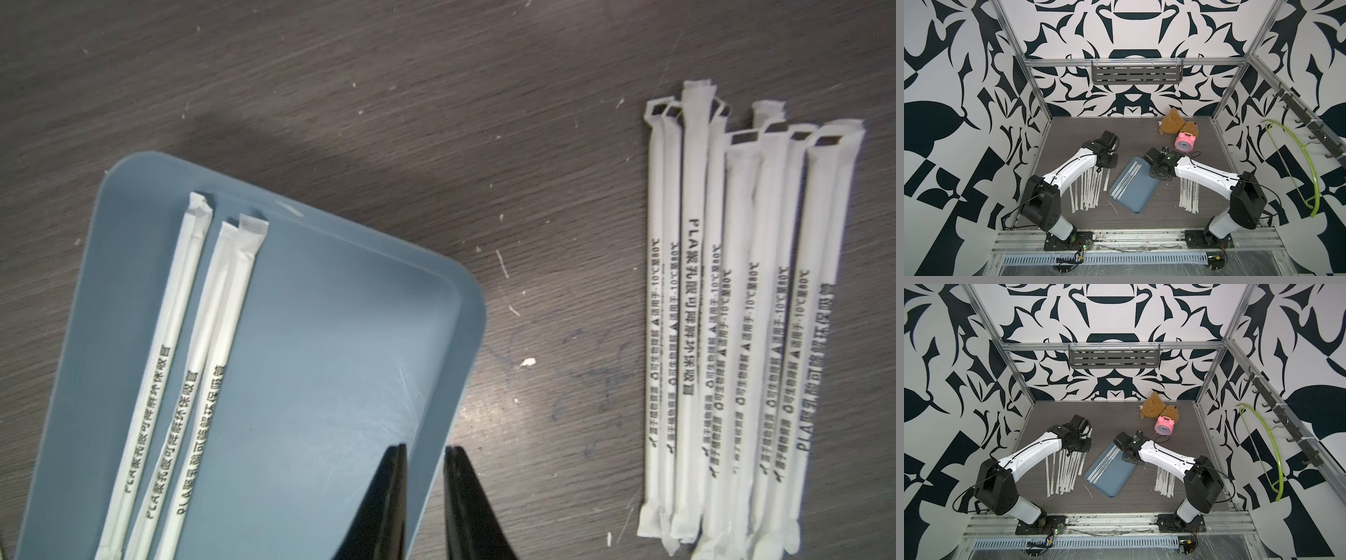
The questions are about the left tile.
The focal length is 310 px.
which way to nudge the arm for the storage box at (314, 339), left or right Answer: Left.
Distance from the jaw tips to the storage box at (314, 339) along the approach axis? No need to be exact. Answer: 8cm.
